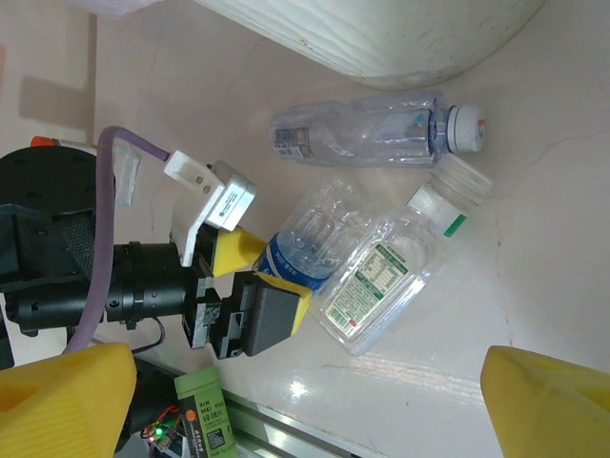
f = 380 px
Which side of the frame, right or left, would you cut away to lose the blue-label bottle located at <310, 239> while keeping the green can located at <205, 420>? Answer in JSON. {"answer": "right"}
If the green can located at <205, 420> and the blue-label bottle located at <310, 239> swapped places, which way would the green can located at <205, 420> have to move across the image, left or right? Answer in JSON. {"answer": "right"}
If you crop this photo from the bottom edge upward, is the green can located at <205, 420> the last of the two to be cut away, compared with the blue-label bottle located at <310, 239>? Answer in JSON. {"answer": "no"}
